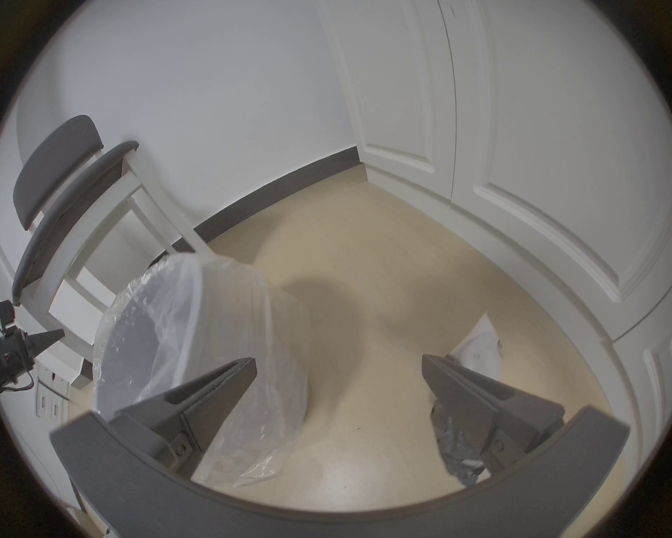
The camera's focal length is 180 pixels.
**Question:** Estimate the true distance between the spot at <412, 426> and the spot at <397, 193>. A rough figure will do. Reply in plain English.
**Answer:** Around 58 centimetres.

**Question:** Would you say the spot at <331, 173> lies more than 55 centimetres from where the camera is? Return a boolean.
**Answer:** true

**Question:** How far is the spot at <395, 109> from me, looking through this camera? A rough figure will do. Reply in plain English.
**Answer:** About 31 centimetres.

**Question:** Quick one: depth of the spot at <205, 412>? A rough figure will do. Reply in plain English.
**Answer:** About 4 centimetres.

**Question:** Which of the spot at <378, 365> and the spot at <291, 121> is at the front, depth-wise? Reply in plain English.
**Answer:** Going with the spot at <378, 365>.

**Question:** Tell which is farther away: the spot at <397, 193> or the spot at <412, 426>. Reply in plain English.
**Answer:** The spot at <397, 193>, by depth.

